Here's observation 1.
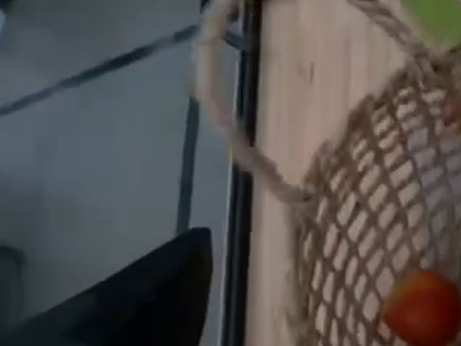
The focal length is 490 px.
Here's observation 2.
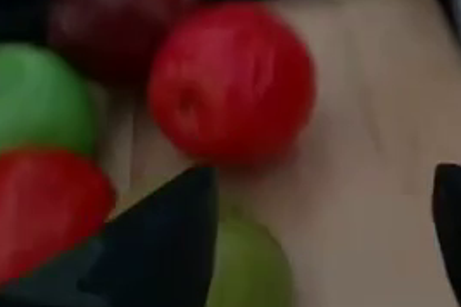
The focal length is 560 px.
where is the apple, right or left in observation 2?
left
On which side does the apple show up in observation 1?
right
